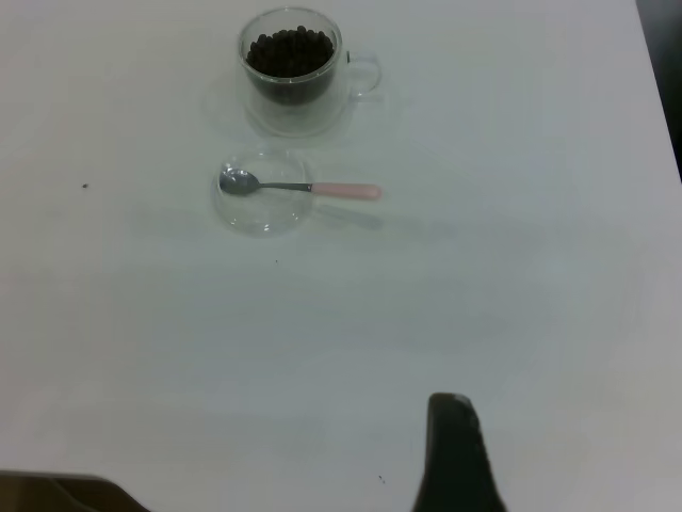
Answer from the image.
The photo places the surface at (115, 309) at a depth of 49.1 cm.
The range offset of the surface at (491, 74) beyond the surface at (667, 257) is 8.9 cm.
From the viewpoint of this photo, the surface at (249, 443) is 44.5 cm away.
From where the picture was taken, the surface at (555, 457) is about 43.9 cm away.
The surface at (582, 207) appears at a camera distance of 52.9 cm.
As the crow flies, the surface at (582, 207) to the surface at (103, 350) is 38.8 cm.
The vector from the surface at (249, 443) to the surface at (491, 74) has a length of 38.9 cm.
